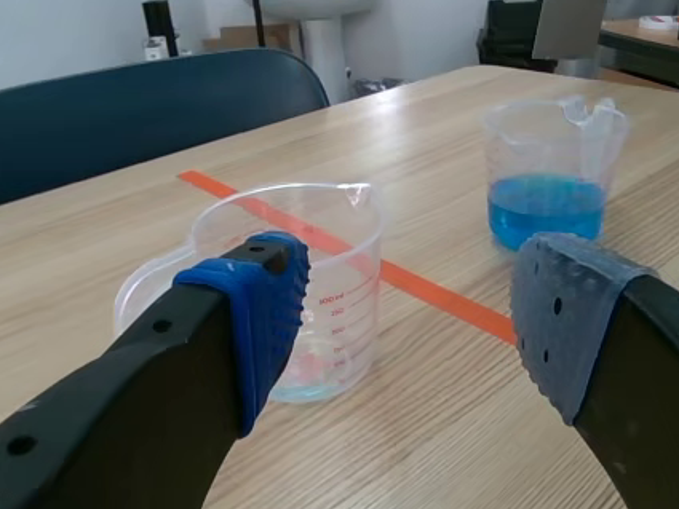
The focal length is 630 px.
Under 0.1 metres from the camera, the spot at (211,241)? nope
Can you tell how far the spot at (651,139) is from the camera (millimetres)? 613
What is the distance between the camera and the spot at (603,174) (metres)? 0.386
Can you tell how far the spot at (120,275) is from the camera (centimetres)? 44.4
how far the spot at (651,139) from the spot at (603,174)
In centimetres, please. 27.6
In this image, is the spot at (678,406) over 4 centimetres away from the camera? yep
